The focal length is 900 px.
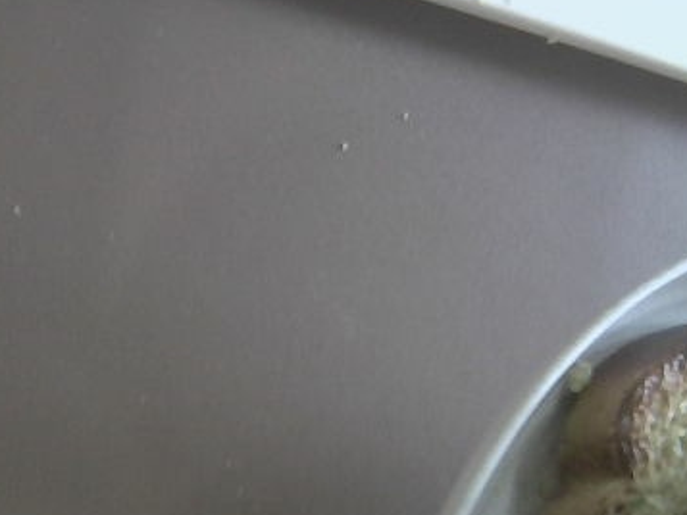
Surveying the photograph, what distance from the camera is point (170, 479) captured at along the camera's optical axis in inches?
8.59

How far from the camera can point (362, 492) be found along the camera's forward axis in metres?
0.234

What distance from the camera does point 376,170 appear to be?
246 millimetres

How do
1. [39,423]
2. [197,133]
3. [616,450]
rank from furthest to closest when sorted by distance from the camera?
[197,133], [39,423], [616,450]

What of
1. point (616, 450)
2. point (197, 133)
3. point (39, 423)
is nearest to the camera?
point (616, 450)

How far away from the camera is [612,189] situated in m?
0.270

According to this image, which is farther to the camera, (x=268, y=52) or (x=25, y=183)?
(x=268, y=52)

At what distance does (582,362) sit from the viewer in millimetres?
173

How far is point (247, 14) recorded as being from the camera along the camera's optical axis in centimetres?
23.9

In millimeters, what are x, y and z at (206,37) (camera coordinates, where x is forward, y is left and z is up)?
(234, 35, 57)

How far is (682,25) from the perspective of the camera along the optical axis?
0.281 m

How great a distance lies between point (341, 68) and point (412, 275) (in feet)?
0.195

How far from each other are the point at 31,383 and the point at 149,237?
0.149 ft

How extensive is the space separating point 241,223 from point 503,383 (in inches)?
3.39

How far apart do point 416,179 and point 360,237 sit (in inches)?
0.92

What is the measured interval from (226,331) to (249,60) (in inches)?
2.81

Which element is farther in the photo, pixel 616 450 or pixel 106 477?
pixel 106 477

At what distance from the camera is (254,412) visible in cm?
22.7

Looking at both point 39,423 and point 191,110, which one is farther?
point 191,110

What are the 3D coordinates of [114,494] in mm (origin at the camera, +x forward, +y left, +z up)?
(214, 56, -58)

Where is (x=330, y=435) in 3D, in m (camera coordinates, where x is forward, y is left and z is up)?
(0.233, 0.004, -0.047)

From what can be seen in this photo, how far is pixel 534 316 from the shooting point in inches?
10.12

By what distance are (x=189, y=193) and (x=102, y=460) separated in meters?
0.070
